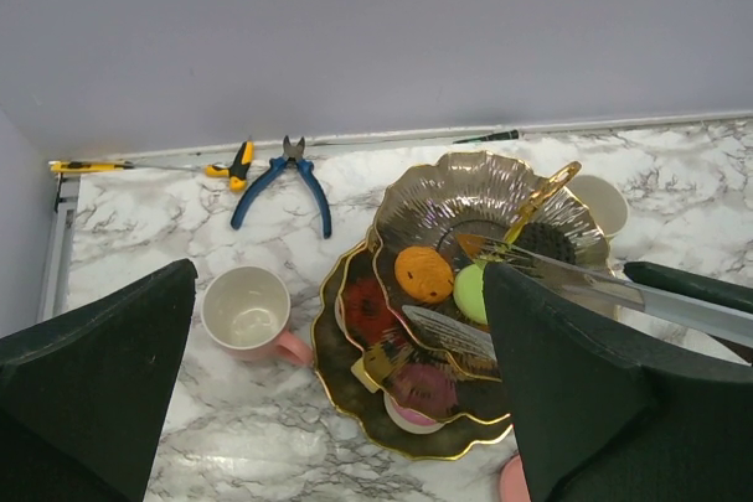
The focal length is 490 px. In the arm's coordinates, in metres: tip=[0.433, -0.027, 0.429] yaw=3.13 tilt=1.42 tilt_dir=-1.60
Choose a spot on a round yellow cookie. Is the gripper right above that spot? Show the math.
Round yellow cookie: at (423, 273)
Spot straight below the gripper: (314, 433)
Gap right in the image ≈ 0.065 m
Gap up in the image ≈ 0.071 m
Image right, in the arm's axes = (cos(yaw), sin(yaw)) = (cos(3.13), sin(3.13)) = (-1.000, 0.012)
Image up, in the arm's axes = (-sin(yaw), cos(yaw)) = (-0.012, -1.000)
Move = gap right × image right + gap up × image up = 0.065 × (-1.000, 0.012) + 0.071 × (-0.012, -1.000) = (-0.066, -0.070) m
New position = tip + move = (0.433, -0.027) + (-0.066, -0.070) = (0.367, -0.097) m
Distance to move = √((-0.066)² + (-0.070)²) = 0.096 m
Lined up (within 0.02 m)? 0.096 ≥ 0.02, so no
